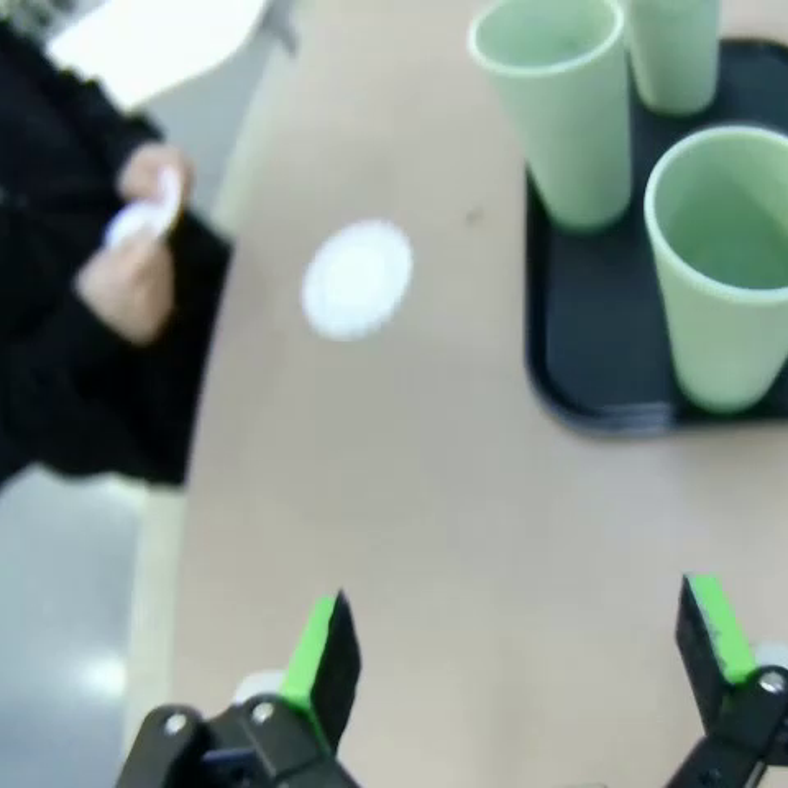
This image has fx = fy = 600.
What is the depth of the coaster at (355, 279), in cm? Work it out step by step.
Physical size ≈ 11.0 cm
Opposite edges: (320, 335), (393, 224)
Size in the image = sqrt((393 - 320)^2 + (335 - 224)^2) = 133 px
Distance = focal length * physical size / size in the image = 600 * 11.0 / 133 = 49.6 cm
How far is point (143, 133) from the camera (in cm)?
58.8
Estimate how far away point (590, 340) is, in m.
0.392
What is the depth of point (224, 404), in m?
0.478
